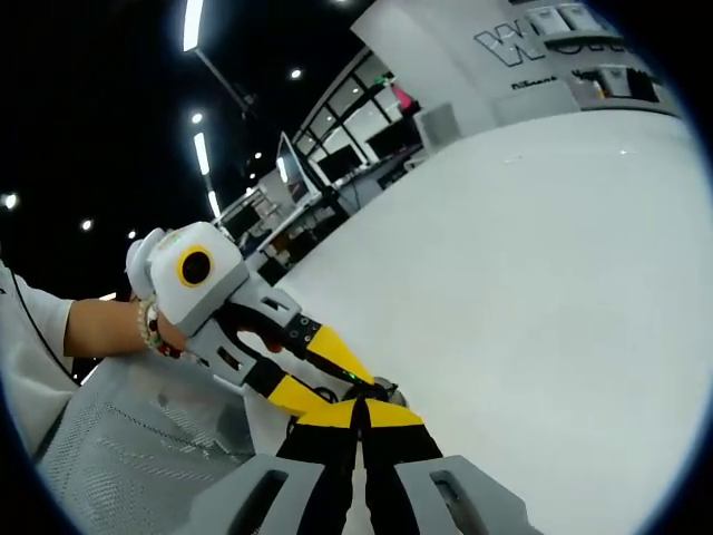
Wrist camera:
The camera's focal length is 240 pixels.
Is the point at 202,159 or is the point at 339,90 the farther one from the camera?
point at 339,90

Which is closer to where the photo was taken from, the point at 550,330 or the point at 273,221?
point at 550,330

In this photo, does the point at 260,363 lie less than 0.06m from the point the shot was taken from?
No.

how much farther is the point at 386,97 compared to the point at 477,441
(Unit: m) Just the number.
2.34

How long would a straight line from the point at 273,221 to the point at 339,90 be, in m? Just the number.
2.54

